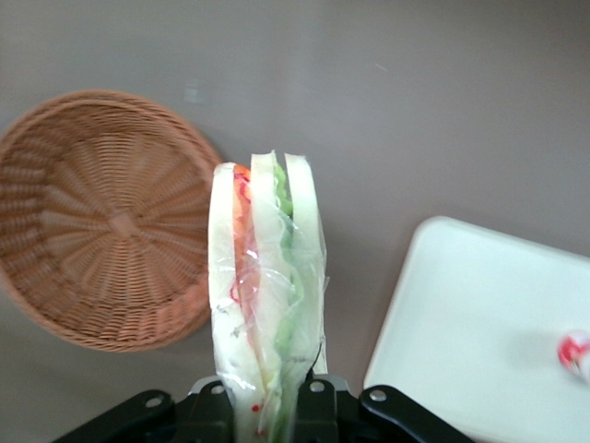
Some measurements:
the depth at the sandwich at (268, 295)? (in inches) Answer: 4.6 inches.
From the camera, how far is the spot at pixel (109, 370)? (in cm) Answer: 48.7 centimeters.
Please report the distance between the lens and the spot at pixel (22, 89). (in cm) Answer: 42.8 centimeters.
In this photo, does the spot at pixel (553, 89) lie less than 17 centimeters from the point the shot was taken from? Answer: No.
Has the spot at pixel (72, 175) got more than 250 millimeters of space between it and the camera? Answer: Yes.
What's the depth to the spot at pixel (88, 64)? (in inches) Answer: 16.6 inches.
